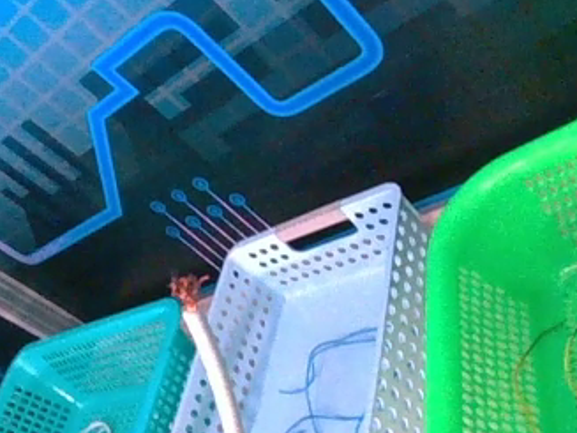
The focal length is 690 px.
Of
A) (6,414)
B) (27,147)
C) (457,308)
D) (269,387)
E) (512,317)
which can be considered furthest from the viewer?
(6,414)

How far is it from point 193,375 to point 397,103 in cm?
29.9

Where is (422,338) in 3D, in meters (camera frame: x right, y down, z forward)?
(0.101, 0.093, 0.533)

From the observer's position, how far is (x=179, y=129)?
679mm

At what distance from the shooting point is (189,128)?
2.212 feet

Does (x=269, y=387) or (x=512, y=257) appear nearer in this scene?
(x=512, y=257)

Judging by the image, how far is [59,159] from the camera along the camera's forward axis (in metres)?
0.74

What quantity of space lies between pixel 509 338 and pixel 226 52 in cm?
32.6

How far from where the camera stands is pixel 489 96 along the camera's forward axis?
59.0 centimetres

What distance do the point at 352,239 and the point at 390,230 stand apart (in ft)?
0.30

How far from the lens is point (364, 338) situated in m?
0.61

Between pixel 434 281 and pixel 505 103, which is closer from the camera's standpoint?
pixel 434 281

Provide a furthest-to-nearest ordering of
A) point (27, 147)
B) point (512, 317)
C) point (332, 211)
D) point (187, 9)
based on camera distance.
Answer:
point (27, 147) > point (332, 211) > point (187, 9) > point (512, 317)

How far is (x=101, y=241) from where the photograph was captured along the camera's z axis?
2.784ft

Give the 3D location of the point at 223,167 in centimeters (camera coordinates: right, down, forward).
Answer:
(-6.8, -5.1, 70.8)

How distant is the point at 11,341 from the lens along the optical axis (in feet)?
3.13

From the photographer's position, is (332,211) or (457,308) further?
(332,211)

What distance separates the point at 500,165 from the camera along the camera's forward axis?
48.0 centimetres

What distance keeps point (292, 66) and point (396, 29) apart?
9.5 centimetres

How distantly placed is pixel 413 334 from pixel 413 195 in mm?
205

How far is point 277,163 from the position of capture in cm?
69.3

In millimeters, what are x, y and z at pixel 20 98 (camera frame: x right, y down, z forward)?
(-272, -120, 683)

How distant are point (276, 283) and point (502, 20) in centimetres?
32.7
